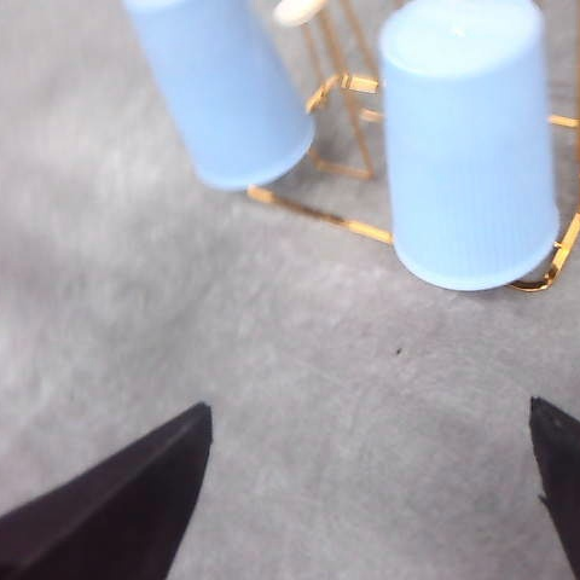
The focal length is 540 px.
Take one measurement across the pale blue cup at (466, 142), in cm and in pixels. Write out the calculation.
Physical span ~ 6.6 cm
Edges: (387, 149), (550, 136)
Apparent span = sqrt((550 - 387)**2 + (149 - 136)**2) = 164 px
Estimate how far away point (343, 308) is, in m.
0.32
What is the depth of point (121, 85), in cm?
51.8
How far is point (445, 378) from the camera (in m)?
0.28
